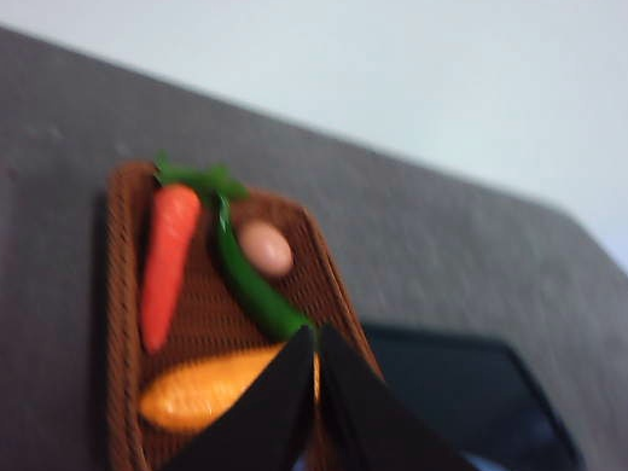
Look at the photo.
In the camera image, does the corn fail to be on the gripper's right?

yes

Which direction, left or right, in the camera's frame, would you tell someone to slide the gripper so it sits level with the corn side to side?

left

